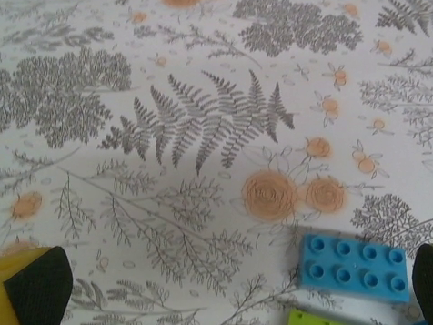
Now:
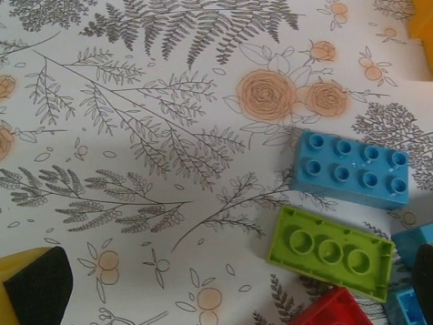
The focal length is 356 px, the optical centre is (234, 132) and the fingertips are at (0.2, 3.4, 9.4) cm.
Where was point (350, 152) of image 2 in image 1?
[350, 253]
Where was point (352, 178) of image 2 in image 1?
[354, 279]
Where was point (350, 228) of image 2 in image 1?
out of view
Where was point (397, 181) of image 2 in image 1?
[396, 280]
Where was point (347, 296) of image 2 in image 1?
out of view
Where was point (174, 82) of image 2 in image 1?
[184, 188]
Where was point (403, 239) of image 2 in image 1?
out of view
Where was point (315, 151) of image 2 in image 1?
[317, 254]
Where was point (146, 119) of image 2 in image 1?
[160, 227]
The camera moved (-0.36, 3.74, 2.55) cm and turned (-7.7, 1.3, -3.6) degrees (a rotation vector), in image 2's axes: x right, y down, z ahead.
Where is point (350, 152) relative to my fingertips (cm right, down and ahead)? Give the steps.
Match in image 1: (350, 253)
Lens distortion: small
Corrected for the turn = (350, 253) rotated by (7.7, -1.3, 3.6) degrees = (331, 207)
Parallax in y = 207 - 152 = 55 px
Pixels from centre = 207 - 132 = 75 px
Depth = (focal length * move down - pixels from centre * move ahead) / parallax = (356 * 3.74 - 75 * 2.55) / 55 = (1331.44 - 191.25) / 55 = 1140.19 / 55 = 20.7 cm
Right of the camera = (x - centre x) * depth / focal length = (350 - 234) * 20.7 / 356 = 6.7 cm
Down from the camera = (y - centre y) * depth / focal length = (152 - 132) * 20.7 / 356 = 1.2 cm
From the fingertips = (right, down, depth) - fingertips = (6.7, 1.2, 20.7) - (0.2, 3.4, 9.4) = (6.5, -2.2, 11.3) cm
Between the fingers? no
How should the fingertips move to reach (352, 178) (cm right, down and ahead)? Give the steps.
Match in image 1: (354, 279)
Lens distortion: small
Corrected for the turn = (354, 279) rotated by (7.7, -1.3, 3.6) degrees = (332, 231)
Parallax in y = 231 - 178 = 53 px
Pixels from centre = 231 - 132 = 99 px
Depth = (focal length * move down - pixels from centre * move ahead) / parallax = (356 * 3.74 - 99 * 2.55) / 53 = (1331.44 - 252.45) / 53 = 1078.99 / 53 = 20.4 cm
Right of the camera = (x - centre x) * depth / focal length = (352 - 234) * 20.4 / 356 = 6.8 cm
Down from the camera = (y - centre y) * depth / focal length = (178 - 132) * 20.4 / 356 = 2.6 cm
From the fingertips = (right, down, depth) - fingertips = (6.8, 2.6, 20.4) - (0.2, 3.4, 9.4) = (6.6, -0.8, 11.0) cm
Between the fingers? no
